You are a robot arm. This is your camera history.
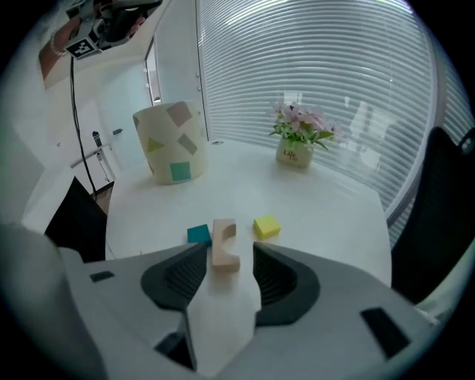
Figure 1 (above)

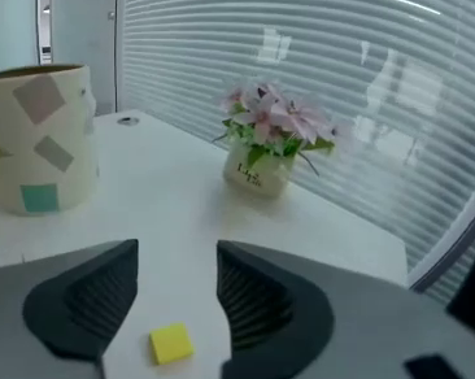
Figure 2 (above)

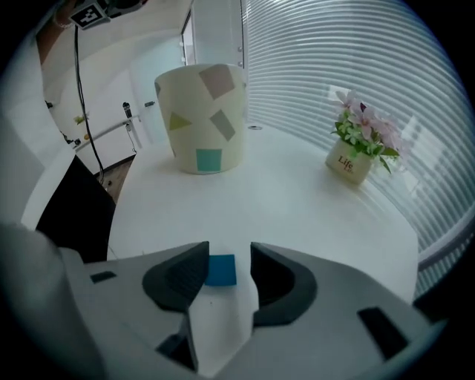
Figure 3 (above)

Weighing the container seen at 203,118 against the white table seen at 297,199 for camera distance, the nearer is the container.
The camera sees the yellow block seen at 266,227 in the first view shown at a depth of 15 centimeters.
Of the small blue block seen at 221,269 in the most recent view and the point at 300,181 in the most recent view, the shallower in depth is the small blue block seen at 221,269 in the most recent view.
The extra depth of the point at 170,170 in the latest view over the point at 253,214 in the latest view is 9 centimeters.
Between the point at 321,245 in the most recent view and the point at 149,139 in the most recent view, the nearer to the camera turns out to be the point at 321,245 in the most recent view.
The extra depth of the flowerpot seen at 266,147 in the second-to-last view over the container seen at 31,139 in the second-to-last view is 15 centimeters.
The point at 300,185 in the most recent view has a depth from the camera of 21 centimeters.
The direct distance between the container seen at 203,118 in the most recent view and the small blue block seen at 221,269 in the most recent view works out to 20 centimeters.
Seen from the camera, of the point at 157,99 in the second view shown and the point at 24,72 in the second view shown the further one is the point at 157,99 in the second view shown.
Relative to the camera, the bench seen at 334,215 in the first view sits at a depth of 17 centimeters.
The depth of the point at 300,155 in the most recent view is 30 centimeters.
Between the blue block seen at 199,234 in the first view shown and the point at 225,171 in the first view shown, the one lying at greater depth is the point at 225,171 in the first view shown.
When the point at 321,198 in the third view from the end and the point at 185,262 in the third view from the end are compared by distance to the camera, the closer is the point at 185,262 in the third view from the end.
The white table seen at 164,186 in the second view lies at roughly 31 centimeters from the camera.
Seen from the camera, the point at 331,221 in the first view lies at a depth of 16 centimeters.
